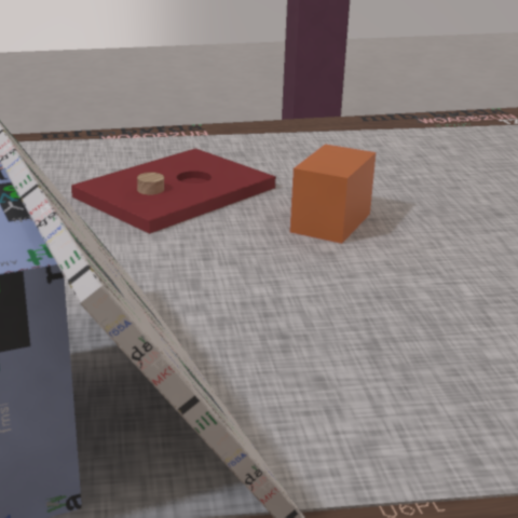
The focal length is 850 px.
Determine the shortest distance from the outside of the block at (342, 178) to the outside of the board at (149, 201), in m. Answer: 0.04 metres
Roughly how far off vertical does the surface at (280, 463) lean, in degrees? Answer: 90 deg
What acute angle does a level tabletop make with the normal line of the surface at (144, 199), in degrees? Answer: 88 deg
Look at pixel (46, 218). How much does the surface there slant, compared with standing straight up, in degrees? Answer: 57 deg
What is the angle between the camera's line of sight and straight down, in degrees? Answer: 64 deg
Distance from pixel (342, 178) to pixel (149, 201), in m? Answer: 0.12 metres
